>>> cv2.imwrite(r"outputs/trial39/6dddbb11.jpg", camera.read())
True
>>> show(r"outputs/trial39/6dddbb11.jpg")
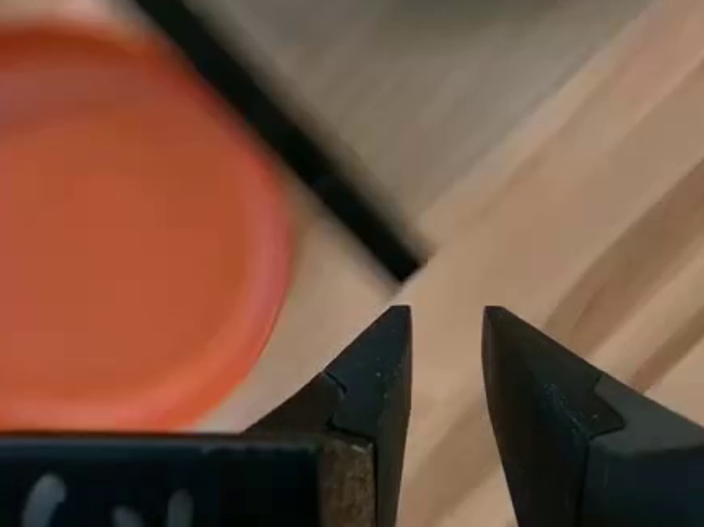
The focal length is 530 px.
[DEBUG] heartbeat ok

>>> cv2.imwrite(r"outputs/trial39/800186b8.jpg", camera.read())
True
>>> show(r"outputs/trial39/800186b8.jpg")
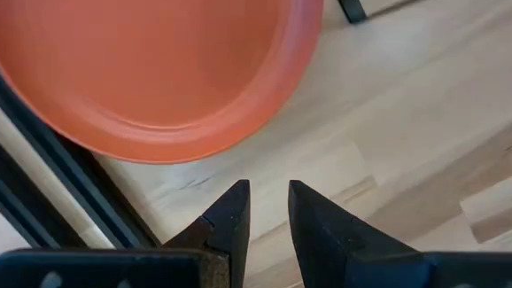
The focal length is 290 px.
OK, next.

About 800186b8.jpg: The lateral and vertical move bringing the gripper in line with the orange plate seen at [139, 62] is 8.1 cm left and 4.1 cm up.
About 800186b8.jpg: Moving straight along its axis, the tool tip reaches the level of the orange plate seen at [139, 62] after 10.0 cm.
